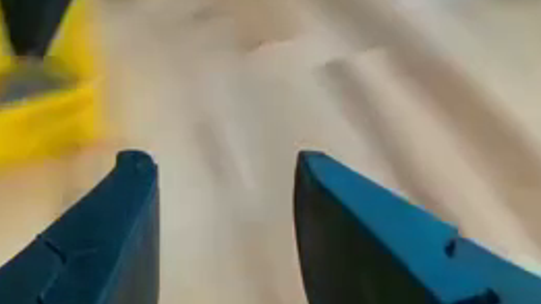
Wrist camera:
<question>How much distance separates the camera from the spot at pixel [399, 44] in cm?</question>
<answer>Roughly 51.1 centimetres from the viewpoint.</answer>
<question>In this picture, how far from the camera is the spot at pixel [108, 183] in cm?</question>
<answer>About 9.0 centimetres.</answer>
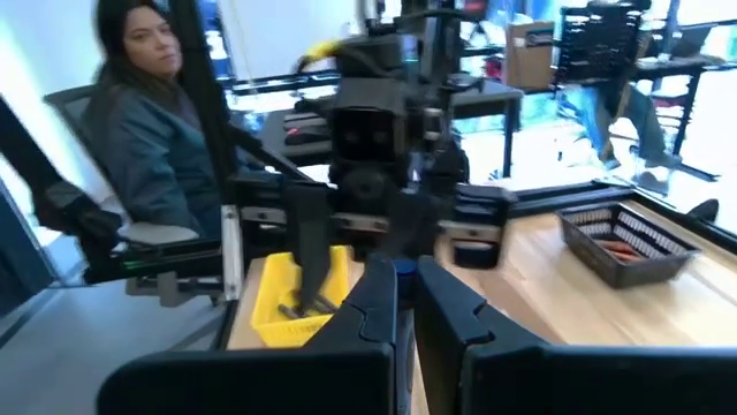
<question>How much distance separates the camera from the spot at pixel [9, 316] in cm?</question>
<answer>Roughly 194.4 centimetres from the viewpoint.</answer>
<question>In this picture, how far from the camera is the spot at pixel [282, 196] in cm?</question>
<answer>About 24.5 centimetres.</answer>
